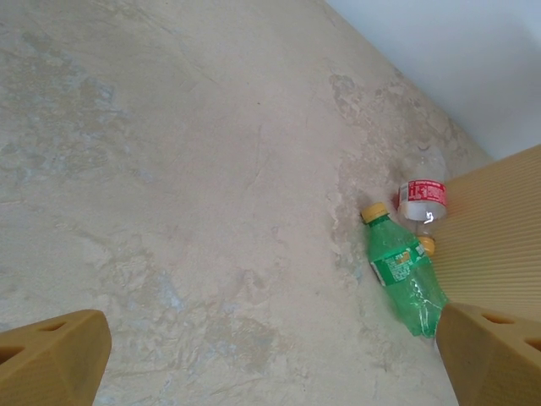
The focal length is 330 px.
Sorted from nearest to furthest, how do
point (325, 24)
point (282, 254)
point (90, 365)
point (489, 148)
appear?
point (90, 365) < point (282, 254) < point (325, 24) < point (489, 148)

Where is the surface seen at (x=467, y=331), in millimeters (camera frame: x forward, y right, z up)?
(80, 49, -32)

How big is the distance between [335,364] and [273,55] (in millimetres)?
360

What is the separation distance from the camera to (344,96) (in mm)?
471

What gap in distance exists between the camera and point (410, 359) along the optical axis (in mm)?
401

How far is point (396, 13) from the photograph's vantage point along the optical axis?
0.529 metres

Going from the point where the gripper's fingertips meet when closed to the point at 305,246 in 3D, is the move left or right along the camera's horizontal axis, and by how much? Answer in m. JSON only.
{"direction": "right", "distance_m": 0.040}

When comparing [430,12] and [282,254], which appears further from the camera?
[430,12]

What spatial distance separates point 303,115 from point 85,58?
239 mm

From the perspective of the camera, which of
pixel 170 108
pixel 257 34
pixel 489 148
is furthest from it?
pixel 489 148

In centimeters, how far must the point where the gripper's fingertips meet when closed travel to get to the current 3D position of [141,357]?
18.7

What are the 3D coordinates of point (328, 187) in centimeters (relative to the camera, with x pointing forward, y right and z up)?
(39.9, 7.4, 1.6)

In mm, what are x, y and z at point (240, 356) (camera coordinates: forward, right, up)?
(279, -23, -132)

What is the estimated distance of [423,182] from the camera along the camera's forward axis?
0.438m

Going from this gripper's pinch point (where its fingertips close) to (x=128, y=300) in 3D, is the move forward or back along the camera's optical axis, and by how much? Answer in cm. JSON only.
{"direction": "forward", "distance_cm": 14.8}

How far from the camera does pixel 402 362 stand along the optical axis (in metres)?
0.392

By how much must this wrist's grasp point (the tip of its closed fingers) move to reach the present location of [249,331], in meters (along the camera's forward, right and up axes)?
(0.197, -0.016, -0.081)

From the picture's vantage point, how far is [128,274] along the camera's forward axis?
0.247m

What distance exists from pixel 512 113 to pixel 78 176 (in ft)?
2.467

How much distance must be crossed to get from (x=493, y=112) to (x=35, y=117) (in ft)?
2.461

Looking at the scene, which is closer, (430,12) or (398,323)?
(398,323)

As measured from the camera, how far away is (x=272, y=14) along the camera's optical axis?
428mm

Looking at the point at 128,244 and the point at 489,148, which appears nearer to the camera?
the point at 128,244

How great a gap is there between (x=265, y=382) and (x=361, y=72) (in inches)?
17.83

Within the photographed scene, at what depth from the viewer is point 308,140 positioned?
0.402 metres

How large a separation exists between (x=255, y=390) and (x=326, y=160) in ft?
0.865

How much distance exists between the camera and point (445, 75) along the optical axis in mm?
600
